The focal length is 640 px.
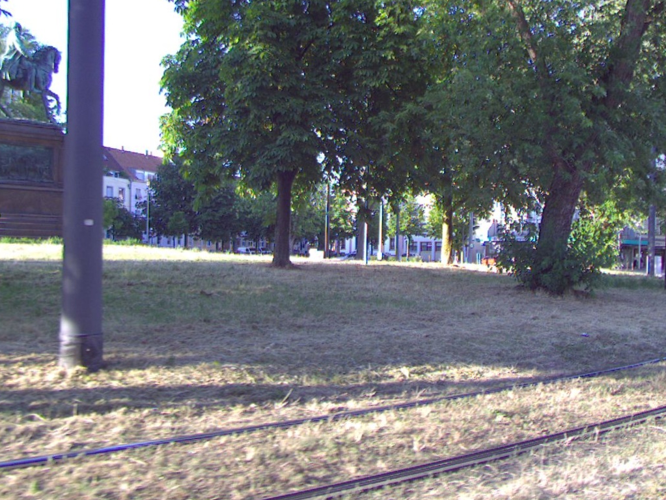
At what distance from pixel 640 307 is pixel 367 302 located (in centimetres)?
704

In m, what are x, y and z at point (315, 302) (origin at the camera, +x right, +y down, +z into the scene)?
(-0.34, 0.95, 12.14)

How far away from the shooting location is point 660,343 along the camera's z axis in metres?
11.1

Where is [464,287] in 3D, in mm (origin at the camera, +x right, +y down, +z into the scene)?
(3410, 917, 16714)

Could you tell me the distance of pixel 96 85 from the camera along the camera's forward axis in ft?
21.5

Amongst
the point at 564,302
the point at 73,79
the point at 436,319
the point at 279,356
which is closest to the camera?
the point at 73,79

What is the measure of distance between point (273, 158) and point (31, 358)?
11000mm

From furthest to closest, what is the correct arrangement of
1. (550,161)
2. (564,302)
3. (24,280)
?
(550,161) → (564,302) → (24,280)

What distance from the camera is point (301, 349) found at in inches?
321

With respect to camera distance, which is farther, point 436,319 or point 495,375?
point 436,319

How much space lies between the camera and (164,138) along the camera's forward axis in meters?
23.4

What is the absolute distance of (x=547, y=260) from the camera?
16.2 metres

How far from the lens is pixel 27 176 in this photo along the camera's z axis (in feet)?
104

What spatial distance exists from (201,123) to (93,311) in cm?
1482

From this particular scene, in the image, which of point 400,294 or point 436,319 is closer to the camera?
point 436,319

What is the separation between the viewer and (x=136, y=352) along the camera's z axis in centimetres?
748

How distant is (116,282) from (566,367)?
9552 mm

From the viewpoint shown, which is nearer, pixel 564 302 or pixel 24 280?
pixel 24 280

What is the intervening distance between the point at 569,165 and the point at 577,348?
7.79m

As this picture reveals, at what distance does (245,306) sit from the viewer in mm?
11219

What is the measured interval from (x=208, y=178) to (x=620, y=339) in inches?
525

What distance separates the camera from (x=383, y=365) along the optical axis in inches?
309

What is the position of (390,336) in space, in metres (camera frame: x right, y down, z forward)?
(0.83, 1.21, 9.40)
